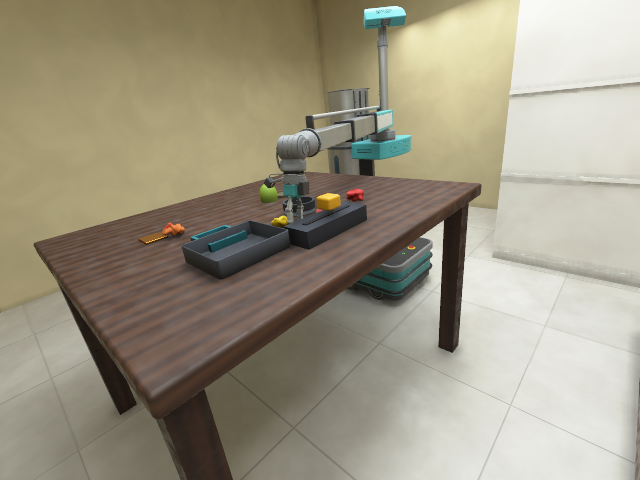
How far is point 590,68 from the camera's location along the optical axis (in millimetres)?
1686

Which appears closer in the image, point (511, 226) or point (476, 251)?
point (511, 226)

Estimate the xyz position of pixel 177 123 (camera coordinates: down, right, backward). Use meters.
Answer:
(-1.091, -1.335, -3.018)

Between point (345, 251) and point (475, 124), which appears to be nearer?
point (345, 251)

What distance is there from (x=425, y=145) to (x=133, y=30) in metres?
2.942

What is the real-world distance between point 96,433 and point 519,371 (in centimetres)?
180.0

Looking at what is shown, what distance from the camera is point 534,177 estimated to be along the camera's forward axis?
6.598 ft

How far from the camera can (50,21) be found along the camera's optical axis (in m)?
2.269

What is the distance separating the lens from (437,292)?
202.3 cm

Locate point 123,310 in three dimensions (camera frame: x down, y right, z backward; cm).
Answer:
(14.3, -39.9, -65.4)

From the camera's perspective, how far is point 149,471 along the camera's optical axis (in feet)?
3.794

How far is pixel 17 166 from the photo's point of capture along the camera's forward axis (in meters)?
2.285

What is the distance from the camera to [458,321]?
4.955 ft

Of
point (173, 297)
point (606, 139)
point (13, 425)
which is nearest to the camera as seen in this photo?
point (173, 297)

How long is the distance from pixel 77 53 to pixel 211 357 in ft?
9.737

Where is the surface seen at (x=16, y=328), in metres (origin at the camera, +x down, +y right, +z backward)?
(0.587, -2.014, -2.138)

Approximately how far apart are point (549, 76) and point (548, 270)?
46.65 inches

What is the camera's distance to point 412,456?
1111 millimetres

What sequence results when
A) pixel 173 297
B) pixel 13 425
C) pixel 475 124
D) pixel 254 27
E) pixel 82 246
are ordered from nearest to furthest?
pixel 173 297 < pixel 82 246 < pixel 13 425 < pixel 475 124 < pixel 254 27

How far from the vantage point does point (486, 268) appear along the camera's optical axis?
223.5 cm

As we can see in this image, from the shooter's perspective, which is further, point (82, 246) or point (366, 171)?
point (366, 171)

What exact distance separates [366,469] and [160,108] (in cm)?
309.5

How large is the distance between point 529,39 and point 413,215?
5.226ft
